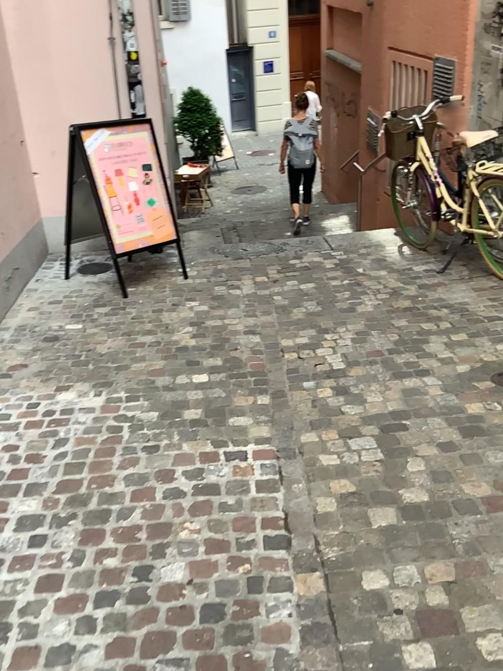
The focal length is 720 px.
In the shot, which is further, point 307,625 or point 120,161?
point 120,161

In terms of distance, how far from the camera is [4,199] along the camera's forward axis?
4736 millimetres

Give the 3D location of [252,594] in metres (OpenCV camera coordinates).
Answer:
(0.00, 0.78, 2.18)

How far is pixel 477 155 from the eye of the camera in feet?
15.1

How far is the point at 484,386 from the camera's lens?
3.33 m

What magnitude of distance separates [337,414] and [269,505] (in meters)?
0.73

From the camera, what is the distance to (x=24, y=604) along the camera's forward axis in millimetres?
2184

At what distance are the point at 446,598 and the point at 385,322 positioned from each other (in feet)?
7.49

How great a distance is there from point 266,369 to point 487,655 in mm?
2003

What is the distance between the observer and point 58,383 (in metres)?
3.64

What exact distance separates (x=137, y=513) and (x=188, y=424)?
0.66 m

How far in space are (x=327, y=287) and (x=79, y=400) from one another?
2052 millimetres

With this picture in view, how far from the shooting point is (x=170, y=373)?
371 centimetres

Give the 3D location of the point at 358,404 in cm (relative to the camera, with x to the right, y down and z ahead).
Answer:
(49, 31, 329)

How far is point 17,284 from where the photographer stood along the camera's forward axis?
4.88m

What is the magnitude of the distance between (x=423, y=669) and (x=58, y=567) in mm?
1170

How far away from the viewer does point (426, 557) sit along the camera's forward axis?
228 centimetres

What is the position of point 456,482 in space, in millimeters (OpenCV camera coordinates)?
(752, 536, 2644)

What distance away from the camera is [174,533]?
2.49m
